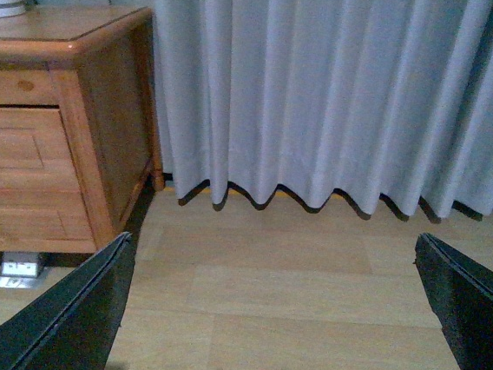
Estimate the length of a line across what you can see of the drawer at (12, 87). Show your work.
True size ≈ 5.8 cm
Edges: (12, 63), (12, 103)
Size in the image = 103 - 63 = 40 px
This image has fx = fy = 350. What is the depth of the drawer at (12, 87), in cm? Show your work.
Depth = focal length · true size / size in the image = 350 · 5.8 / 40 = 50.8 cm
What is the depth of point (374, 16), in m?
0.694
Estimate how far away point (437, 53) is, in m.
0.727
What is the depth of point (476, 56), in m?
0.718
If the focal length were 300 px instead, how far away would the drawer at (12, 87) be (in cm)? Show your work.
Depth = focal length · true size / size in the image = 300 · 5.8 / 40 = 43.5 cm
